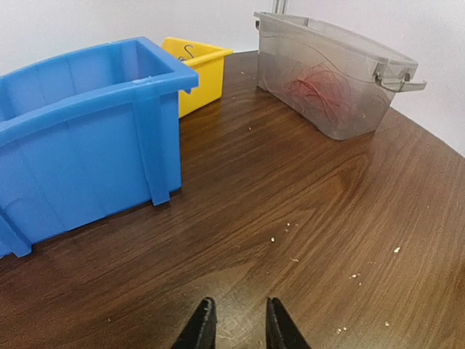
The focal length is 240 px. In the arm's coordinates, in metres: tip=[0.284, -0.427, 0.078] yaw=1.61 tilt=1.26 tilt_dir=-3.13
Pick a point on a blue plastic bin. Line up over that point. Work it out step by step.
Blue plastic bin: pixel (89, 116)
Spot straight below the gripper: (229, 337)
Offset right in the image ≈ -0.097 m
Offset up in the image ≈ 0.085 m
Image right, in the arm's axes = (cos(yaw), sin(yaw)) = (cos(1.61), sin(1.61)) = (-0.039, 0.999)
Image up, in the arm's axes = (-sin(yaw), cos(yaw)) = (-0.999, -0.039)
Move = offset right × image right + offset up × image up = -0.097 × (-0.039, 0.999) + 0.085 × (-0.999, -0.039) = (-0.081, -0.100) m
New position = tip + move = (0.284, -0.427) + (-0.081, -0.100) = (0.203, -0.527) m
Distance to move = √((-0.081)² + (-0.100)²) = 0.129 m
Already lined up (within 0.02 m)? 0.129 ≥ 0.02, so no
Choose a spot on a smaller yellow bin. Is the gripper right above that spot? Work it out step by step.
Smaller yellow bin: pixel (205, 58)
Spot straight below the gripper: (229, 337)
Offset right in the image ≈ -0.048 m
Offset up in the image ≈ 0.277 m
Image right, in the arm's axes = (cos(yaw), sin(yaw)) = (cos(1.61), sin(1.61)) = (-0.039, 0.999)
Image up, in the arm's axes = (-sin(yaw), cos(yaw)) = (-0.999, -0.039)
Move = offset right × image right + offset up × image up = -0.048 × (-0.039, 0.999) + 0.277 × (-0.999, -0.039) = (-0.275, -0.059) m
New position = tip + move = (0.284, -0.427) + (-0.275, -0.059) = (0.009, -0.486) m
Distance to move = √((-0.275)² + (-0.059)²) = 0.281 m
Lined up (within 0.02 m)? 0.281 ≥ 0.02, so no
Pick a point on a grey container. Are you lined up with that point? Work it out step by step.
Grey container: pixel (333, 74)
Spot straight below the gripper: (229, 337)
Offset right in the image ≈ 0.107 m
Offset up in the image ≈ 0.249 m
Image right, in the arm's axes = (cos(yaw), sin(yaw)) = (cos(1.61), sin(1.61)) = (-0.039, 0.999)
Image up, in the arm's axes = (-sin(yaw), cos(yaw)) = (-0.999, -0.039)
Move = offset right × image right + offset up × image up = 0.107 × (-0.039, 0.999) + 0.249 × (-0.999, -0.039) = (-0.253, 0.097) m
New position = tip + move = (0.284, -0.427) + (-0.253, 0.097) = (0.031, -0.330) m
Distance to move = √((-0.253)² + 0.097²) = 0.271 m
Lined up (within 0.02 m)? 0.271 ≥ 0.02, so no
